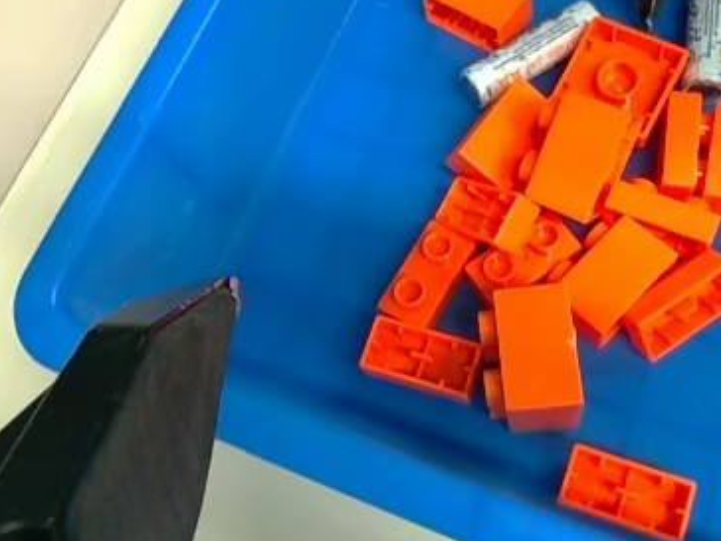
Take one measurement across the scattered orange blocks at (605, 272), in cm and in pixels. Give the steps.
True size ≈ 1.7 cm
Edges: (585, 255), (637, 298)
Apparent size = sqrt((637 - 585)^2 + (298 - 255)^2) = 67 px
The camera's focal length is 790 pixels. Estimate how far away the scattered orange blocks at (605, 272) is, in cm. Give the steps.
Distance from the camera = focal length * true size / apparent size = 790 * 1.7 / 67 = 20.0 cm
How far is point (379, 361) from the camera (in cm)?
20.5
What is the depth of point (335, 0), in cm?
25.1
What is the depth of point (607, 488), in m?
0.19
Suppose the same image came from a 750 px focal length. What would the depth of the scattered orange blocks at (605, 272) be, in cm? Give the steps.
Distance from the camera = focal length * true size / apparent size = 750 * 1.7 / 67 = 19.0 cm
